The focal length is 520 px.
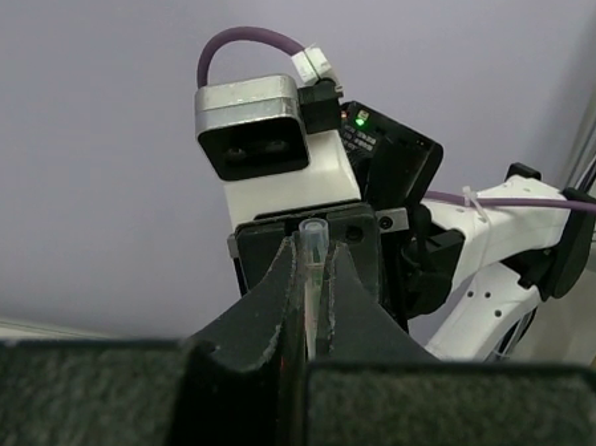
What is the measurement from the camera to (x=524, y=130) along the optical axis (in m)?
0.740

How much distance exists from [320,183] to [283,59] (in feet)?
1.611

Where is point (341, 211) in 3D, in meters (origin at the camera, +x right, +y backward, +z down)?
(0.019, -0.219, -0.005)

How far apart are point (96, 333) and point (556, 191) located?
2.218 ft

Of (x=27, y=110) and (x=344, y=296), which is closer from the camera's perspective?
(x=344, y=296)

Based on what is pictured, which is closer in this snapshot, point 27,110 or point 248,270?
point 248,270

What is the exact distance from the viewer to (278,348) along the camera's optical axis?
76 mm

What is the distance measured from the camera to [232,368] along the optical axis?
0.043 meters

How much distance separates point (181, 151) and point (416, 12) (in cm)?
37.0

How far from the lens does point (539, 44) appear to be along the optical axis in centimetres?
69.0

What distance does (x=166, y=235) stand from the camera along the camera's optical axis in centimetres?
77.4

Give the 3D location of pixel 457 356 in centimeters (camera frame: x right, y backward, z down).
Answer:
(16.0, -51.7, 13.4)

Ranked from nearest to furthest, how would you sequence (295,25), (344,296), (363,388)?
(363,388), (344,296), (295,25)

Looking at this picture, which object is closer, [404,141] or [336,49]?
[404,141]

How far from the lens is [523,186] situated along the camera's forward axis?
0.474m

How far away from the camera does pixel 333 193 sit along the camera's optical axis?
0.233 m

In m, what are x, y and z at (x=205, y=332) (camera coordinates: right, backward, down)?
(-0.015, -0.085, 0.017)

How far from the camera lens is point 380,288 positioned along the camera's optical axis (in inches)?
8.43

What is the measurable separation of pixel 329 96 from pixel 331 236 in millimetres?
58

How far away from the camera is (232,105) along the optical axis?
20.3 cm

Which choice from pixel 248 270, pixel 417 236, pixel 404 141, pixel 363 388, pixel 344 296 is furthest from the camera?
pixel 417 236

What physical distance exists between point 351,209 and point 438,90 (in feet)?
1.811
